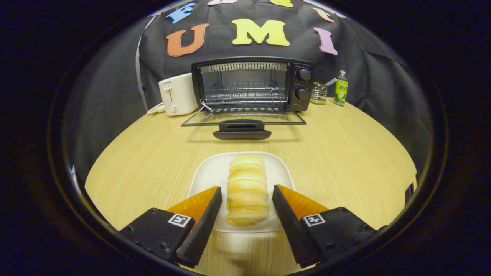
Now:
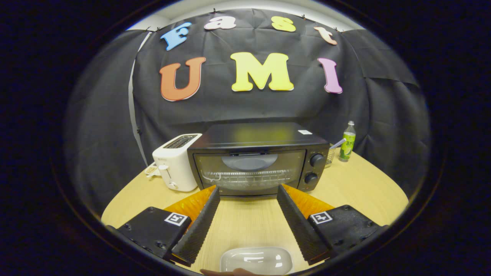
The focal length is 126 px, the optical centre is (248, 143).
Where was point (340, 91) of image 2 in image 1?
[335, 53]
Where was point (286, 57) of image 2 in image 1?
[283, 23]
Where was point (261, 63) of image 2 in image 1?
[260, 26]
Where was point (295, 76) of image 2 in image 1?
[291, 36]
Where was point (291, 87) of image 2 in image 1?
[287, 43]
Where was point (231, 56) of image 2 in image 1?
[232, 21]
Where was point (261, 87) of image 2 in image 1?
[259, 42]
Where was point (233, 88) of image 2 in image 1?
[233, 42]
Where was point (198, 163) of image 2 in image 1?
[200, 76]
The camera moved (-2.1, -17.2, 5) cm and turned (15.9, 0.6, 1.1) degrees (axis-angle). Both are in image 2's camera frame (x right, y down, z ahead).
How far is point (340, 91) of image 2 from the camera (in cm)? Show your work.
Same point in image 1: (335, 53)
Lens distortion: too large to triangulate
Depth by eye ≈ 57.7 cm
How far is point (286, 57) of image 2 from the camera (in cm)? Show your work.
Same point in image 1: (283, 23)
Lens distortion: too large to triangulate
Depth by eye ≈ 57.1 cm
